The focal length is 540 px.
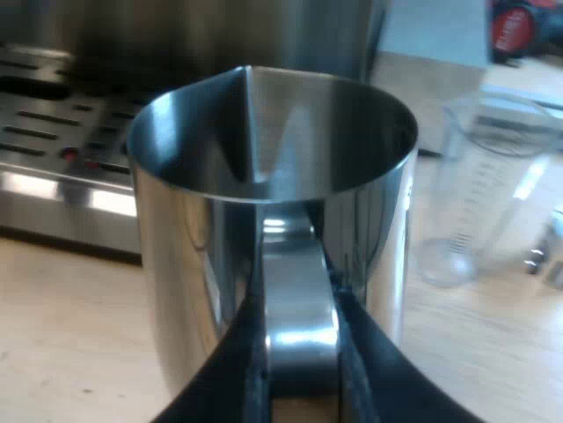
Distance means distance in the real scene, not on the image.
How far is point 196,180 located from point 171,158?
14mm

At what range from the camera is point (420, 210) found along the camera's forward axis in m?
0.383

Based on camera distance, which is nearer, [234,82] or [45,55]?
[234,82]

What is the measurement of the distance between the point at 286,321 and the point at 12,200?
0.876ft

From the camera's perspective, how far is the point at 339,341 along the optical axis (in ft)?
0.283

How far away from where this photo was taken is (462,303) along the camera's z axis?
0.333 m

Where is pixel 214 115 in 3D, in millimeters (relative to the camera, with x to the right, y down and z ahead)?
(-25, -35, 178)

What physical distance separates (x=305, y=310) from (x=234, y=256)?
41 millimetres

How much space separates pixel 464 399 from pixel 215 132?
20.4 cm

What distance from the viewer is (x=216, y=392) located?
0.239 ft

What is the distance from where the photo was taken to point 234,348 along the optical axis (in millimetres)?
84

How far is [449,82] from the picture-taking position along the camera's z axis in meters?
0.378

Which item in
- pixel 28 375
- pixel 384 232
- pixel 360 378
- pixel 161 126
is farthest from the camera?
pixel 28 375

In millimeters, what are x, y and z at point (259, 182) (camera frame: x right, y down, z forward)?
(-11, -14, 194)

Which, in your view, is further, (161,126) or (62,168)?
(62,168)

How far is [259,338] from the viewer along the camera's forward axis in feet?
0.288

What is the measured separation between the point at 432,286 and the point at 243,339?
272mm

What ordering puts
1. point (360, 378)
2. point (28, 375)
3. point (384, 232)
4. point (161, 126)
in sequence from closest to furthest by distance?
point (360, 378), point (384, 232), point (161, 126), point (28, 375)

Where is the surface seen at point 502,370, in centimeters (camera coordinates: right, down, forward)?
(11.9, 8.4, 30.3)

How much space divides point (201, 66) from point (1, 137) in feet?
0.436

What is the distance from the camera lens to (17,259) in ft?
1.113

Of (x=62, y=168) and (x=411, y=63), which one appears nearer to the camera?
(x=62, y=168)

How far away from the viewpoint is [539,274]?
344 mm
